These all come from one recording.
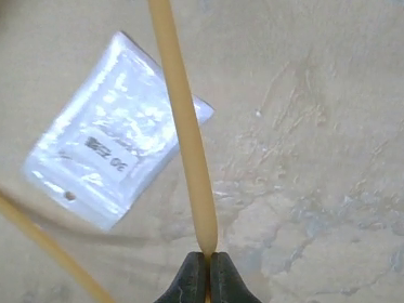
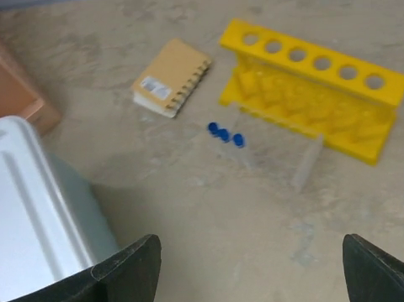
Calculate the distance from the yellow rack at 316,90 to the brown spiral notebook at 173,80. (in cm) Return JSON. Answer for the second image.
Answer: {"value_cm": 21.7}
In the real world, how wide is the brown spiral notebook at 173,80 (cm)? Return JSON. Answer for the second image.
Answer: {"value_cm": 11.4}
